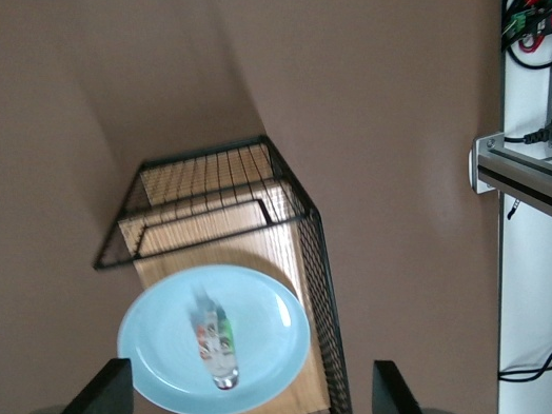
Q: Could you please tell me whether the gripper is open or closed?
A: The gripper is open, with its two fingers spread apart.
Q: From where this photo was taken, how far away is the point at (306, 168), in millimeters?
A: Close to 530 millimeters.
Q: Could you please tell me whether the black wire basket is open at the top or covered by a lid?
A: Open, with no lid
Q: Say the depth of the point at (77, 83). (in millimeters)
A: The camera is 454 millimeters from the point at (77, 83).
Q: Could you tell me how far apart the plate at (270, 329) and the point at (39, 329) really are, in millimeters?
A: It comes to 356 millimeters.
Q: Compute the depth of the plate at (270, 329) in camera coordinates. (in millimeters)
A: Estimated at 403 millimeters.
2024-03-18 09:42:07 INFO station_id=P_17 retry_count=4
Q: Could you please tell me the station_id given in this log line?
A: P_17
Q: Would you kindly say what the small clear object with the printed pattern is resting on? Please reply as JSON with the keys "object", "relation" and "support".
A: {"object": "small clear object with printed pattern", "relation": "on", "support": "light blue plate"}
